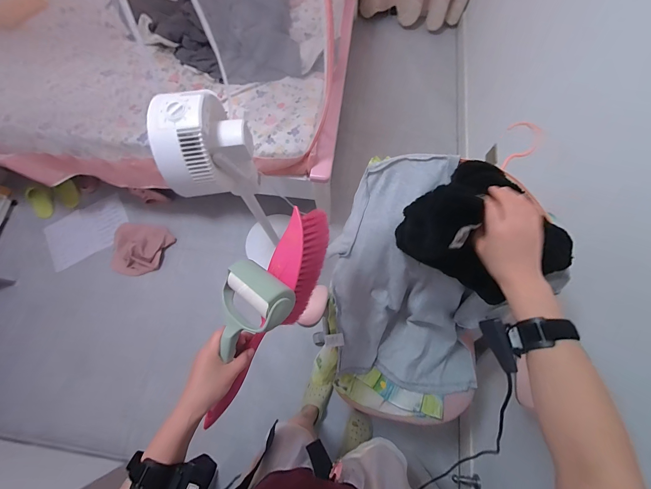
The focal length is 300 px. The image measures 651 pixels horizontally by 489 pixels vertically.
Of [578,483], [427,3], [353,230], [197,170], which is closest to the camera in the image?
[578,483]

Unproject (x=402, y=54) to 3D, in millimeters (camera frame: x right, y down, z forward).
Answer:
(472, -1149, 1826)

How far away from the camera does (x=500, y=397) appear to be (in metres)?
0.99

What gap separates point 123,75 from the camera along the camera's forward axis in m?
1.16

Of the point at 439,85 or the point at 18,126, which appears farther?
the point at 439,85

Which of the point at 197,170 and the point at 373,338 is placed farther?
the point at 373,338

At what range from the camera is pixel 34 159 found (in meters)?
1.13

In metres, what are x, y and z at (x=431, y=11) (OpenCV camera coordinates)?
(0.609, -1.328, 1.719)

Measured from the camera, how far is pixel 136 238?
1509 millimetres

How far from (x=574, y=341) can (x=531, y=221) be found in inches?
6.28

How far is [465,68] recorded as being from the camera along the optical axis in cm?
164.3

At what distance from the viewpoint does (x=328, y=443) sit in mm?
1208

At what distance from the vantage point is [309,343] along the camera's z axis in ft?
4.30

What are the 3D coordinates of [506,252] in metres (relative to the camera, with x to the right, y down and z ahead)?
(0.249, 0.012, 0.413)

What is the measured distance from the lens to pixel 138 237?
151.4 cm

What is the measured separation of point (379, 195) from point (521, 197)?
0.729 feet

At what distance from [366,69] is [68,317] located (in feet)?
7.12

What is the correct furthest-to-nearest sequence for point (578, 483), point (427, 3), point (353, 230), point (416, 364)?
point (427, 3), point (416, 364), point (353, 230), point (578, 483)

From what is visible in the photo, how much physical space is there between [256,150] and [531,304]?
3.007 ft

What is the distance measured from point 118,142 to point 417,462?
1584 mm

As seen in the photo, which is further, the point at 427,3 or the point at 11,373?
the point at 427,3

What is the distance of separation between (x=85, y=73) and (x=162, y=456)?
1.43 metres

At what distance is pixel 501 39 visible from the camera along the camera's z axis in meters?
1.40
